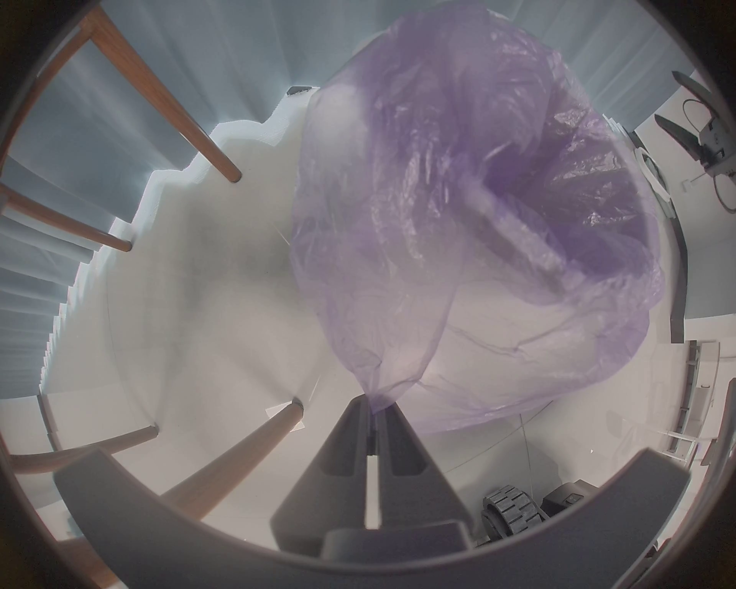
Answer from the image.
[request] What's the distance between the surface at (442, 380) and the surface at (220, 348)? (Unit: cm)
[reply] I get 34.1 cm.
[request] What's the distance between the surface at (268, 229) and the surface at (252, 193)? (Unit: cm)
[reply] I get 9.1 cm.
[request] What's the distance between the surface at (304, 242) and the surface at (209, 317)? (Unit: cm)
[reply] I get 21.3 cm.
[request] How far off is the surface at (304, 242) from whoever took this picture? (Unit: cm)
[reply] Roughly 29.4 cm from the viewpoint.
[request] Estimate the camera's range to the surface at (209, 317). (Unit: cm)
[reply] Estimated at 28.3 cm.
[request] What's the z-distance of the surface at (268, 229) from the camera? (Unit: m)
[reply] Roughly 0.302 m from the viewpoint.
